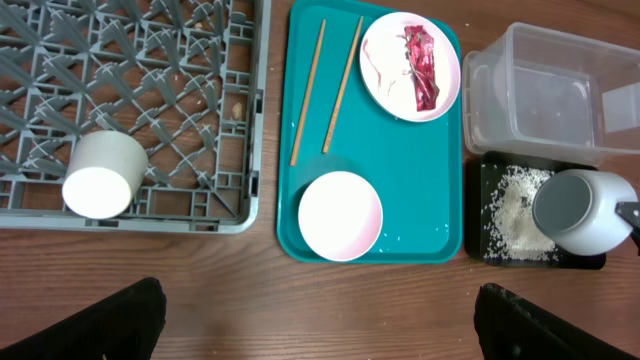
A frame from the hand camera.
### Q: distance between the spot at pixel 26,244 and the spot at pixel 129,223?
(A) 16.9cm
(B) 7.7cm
(A)

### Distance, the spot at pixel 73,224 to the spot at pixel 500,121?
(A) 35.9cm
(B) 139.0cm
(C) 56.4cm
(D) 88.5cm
(C)

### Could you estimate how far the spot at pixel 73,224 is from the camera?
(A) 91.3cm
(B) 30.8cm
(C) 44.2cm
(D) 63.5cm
(B)

